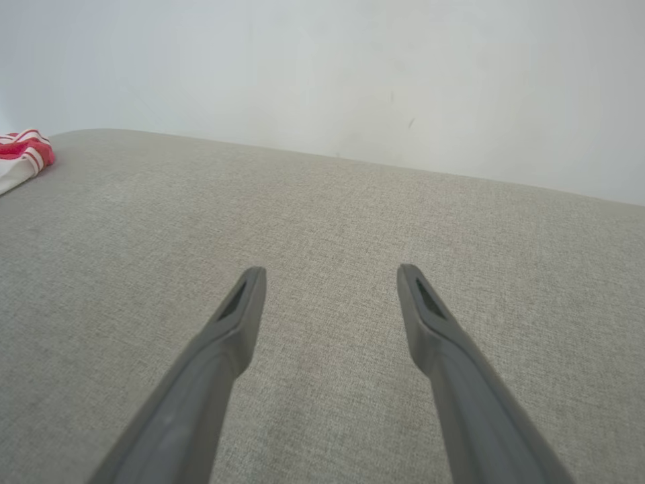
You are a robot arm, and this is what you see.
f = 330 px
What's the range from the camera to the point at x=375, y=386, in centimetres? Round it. Maybe 15 centimetres.
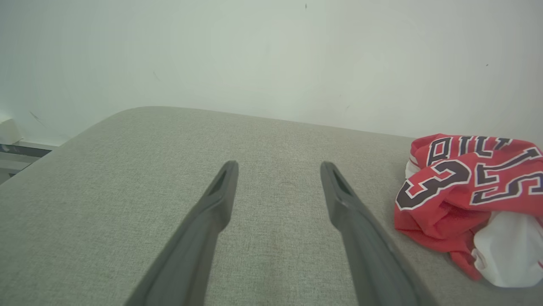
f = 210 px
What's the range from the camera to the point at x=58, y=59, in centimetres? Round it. Maybe 56 centimetres.
